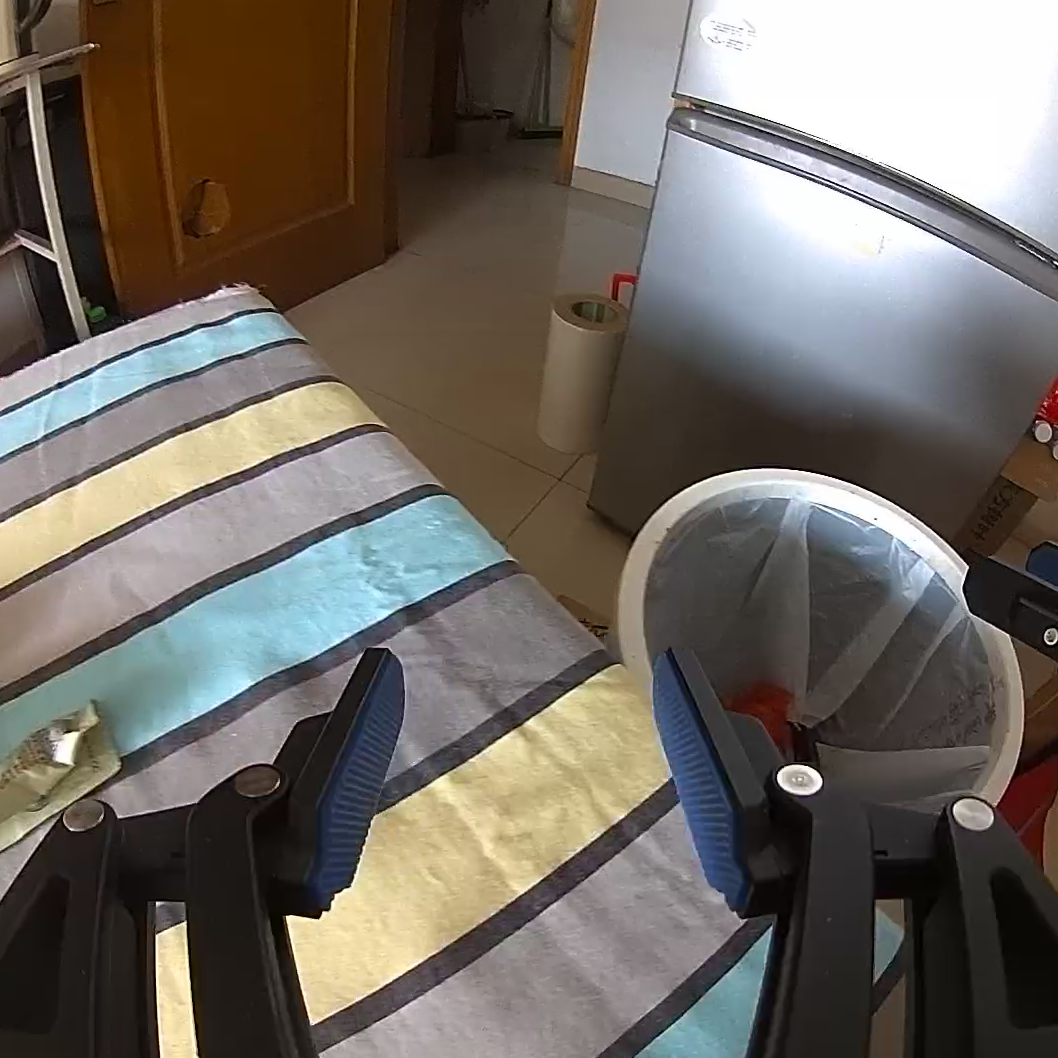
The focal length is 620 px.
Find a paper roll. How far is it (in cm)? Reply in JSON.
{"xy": [587, 323], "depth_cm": 91.9}
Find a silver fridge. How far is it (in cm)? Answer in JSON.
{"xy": [926, 61], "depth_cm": 35.8}
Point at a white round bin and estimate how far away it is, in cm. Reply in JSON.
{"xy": [703, 512], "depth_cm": 33.9}
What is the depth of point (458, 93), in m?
2.534
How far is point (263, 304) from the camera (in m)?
0.371
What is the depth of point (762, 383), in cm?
65.0
